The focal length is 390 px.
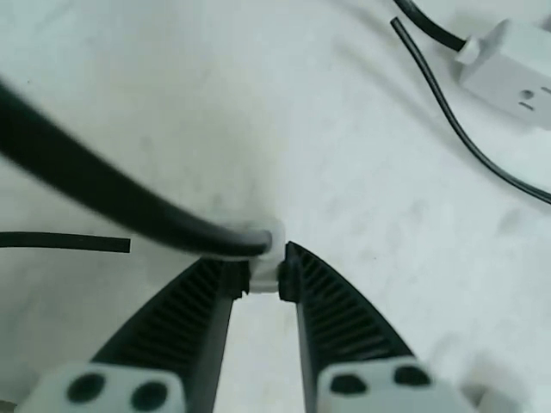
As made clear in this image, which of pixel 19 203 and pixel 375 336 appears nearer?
pixel 375 336

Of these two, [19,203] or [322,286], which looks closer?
[322,286]

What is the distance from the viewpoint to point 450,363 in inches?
6.04

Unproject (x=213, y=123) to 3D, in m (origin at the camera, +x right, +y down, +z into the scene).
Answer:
(-0.021, -0.029, 0.145)

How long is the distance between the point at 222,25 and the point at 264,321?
11.2 centimetres

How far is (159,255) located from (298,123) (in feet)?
0.23

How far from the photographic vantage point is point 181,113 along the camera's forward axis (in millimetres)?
144

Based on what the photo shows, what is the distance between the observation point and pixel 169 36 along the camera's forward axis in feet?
0.48

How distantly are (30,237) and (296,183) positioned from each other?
97 mm

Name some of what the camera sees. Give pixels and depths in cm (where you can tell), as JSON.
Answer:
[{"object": "socket", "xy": [512, 72]}, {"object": "held plug", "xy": [265, 273], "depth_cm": 12.7}, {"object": "thick black cable", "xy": [104, 194]}]

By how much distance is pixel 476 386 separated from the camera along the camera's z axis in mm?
153

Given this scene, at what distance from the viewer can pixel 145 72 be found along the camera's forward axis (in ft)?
0.47

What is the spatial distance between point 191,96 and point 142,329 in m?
0.09

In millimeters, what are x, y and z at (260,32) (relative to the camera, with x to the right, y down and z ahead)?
(-4, -64, 149)

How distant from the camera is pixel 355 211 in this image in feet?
0.50

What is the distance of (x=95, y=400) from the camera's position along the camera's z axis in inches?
2.77

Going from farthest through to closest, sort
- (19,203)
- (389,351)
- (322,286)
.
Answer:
1. (19,203)
2. (322,286)
3. (389,351)

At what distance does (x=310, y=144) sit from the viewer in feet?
0.49
